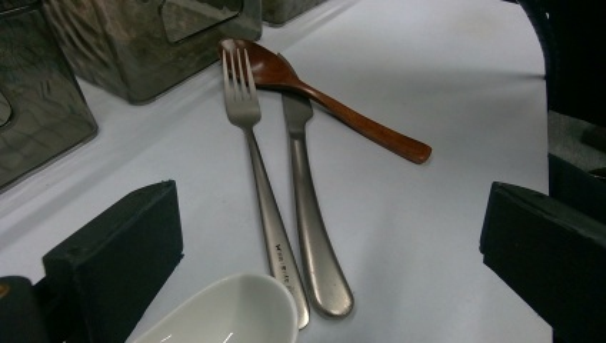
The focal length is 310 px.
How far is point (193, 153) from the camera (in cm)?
19.2
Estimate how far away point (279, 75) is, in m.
0.24
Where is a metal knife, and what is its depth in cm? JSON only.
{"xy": [308, 215], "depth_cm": 16.4}
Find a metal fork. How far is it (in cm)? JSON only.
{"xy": [260, 186], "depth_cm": 17.4}
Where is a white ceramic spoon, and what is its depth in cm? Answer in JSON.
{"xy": [229, 315], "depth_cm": 12.2}
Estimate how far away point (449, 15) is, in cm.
39.9
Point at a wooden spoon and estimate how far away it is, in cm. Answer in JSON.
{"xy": [343, 110], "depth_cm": 22.4}
